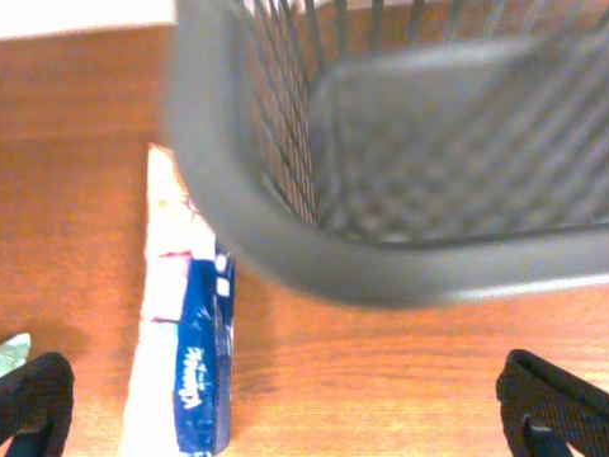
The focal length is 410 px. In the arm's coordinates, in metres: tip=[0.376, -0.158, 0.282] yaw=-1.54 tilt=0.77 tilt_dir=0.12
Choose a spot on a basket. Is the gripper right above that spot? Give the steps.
Basket: pixel (443, 150)
Where the gripper would land: (326, 367)
Offset right in the image ≈ 0.113 m
Offset up in the image ≈ 0.196 m
Image right, in the arm's axes = (cos(yaw), sin(yaw)) = (cos(-1.54), sin(-1.54)) = (0.031, -1.000)
Image up, in the arm's axes = (-sin(yaw), cos(yaw)) = (1.000, 0.031)
Move = offset right × image right + offset up × image up = 0.113 × (0.031, -1.000) + 0.196 × (1.000, 0.031) = (0.200, -0.107) m
New position = tip + move = (0.376, -0.158) + (0.200, -0.107) = (0.576, -0.265) m
Length of the move = √(0.200² + (-0.107)²) = 0.227 m
Lined up (within 0.02 m)? 0.227 ≥ 0.02, so no
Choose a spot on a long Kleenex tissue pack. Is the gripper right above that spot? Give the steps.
Long Kleenex tissue pack: pixel (178, 404)
Where the gripper would land: (326, 367)
Offset right in the image ≈ -0.113 m
Offset up in the image ≈ -0.028 m
Image right, in the arm's axes = (cos(yaw), sin(yaw)) = (cos(-1.54), sin(-1.54)) = (0.031, -1.000)
Image up, in the arm's axes = (-sin(yaw), cos(yaw)) = (1.000, 0.031)
Move = offset right × image right + offset up × image up = -0.113 × (0.031, -1.000) + (-0.028) × (1.000, 0.031) = (-0.032, 0.112) m
New position = tip + move = (0.376, -0.158) + (-0.032, 0.112) = (0.344, -0.046) m
Length of the move = √((-0.032)² + 0.112²) = 0.116 m
Lined up (within 0.02 m)? 0.116 ≥ 0.02, so no
